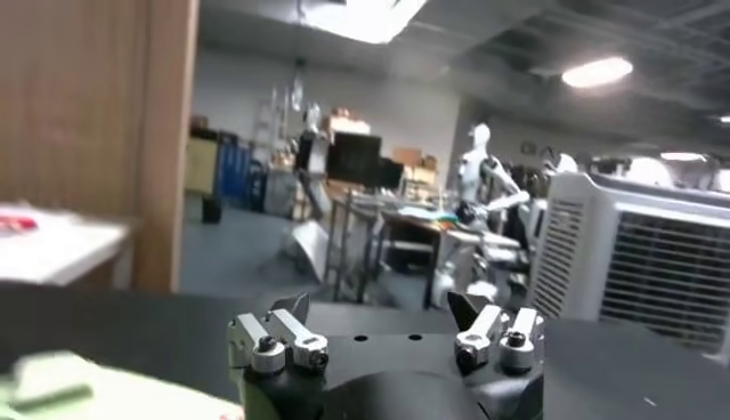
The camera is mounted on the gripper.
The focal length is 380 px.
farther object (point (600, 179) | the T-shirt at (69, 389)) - point (600, 179)
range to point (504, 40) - 610 cm
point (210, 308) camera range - 56 cm
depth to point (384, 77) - 773 cm
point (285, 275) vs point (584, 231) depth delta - 205 cm
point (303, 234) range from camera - 338 cm
